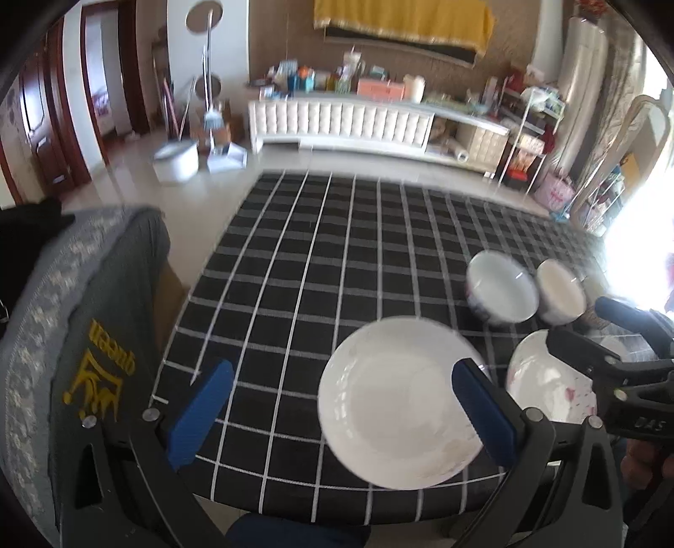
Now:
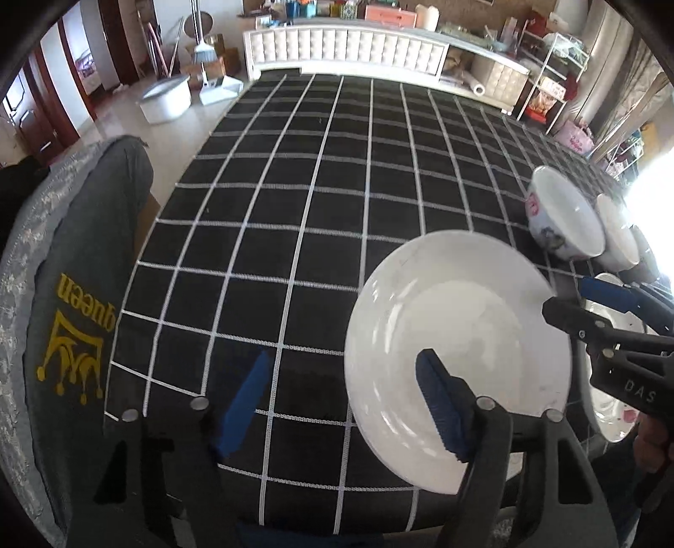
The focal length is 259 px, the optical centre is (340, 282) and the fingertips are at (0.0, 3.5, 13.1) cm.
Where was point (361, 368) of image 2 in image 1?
[328, 408]
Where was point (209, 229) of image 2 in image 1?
[230, 311]
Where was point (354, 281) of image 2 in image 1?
[329, 352]
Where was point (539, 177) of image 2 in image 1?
[476, 263]
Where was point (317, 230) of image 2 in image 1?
[305, 318]
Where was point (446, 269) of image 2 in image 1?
[389, 344]
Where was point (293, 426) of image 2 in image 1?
[287, 443]
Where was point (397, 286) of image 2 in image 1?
[353, 356]
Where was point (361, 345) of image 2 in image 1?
[328, 394]
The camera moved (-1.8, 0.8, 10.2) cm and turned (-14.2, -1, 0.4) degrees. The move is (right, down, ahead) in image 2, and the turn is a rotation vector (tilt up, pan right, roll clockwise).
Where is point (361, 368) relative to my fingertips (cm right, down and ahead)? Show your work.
Same point in image 1: (328, 408)
Lens distortion: too large to triangulate
Depth by eye ≈ 13.8 cm
Right of the camera ≈ 1.2 cm
Down from the camera ≈ 4.8 cm
Offset = (right, down, depth) - fingertips = (1.2, 4.8, 13.8) - (0.0, 3.5, 13.1) = (1.2, 1.3, 0.7) cm
Between the fingers? maybe
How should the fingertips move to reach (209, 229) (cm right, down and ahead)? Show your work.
Same point in image 1: (230, 311)
Lens distortion: too large to triangulate
Depth by eye ≈ 20.3 cm
Right of the camera ≈ -11.4 cm
Down from the camera ≈ -4.6 cm
Offset = (right, down, depth) - fingertips = (-11.4, -4.6, 20.3) - (0.0, 3.5, 13.1) = (-11.4, -8.1, 7.2) cm
Between the fingers? no
